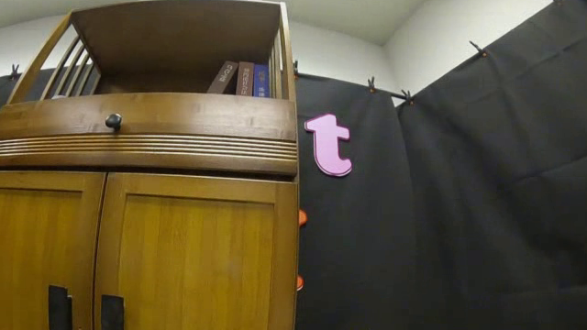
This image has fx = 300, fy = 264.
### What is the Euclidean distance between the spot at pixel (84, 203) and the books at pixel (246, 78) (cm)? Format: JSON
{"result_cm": 59.1}

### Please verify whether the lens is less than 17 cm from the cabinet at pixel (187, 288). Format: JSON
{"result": false}

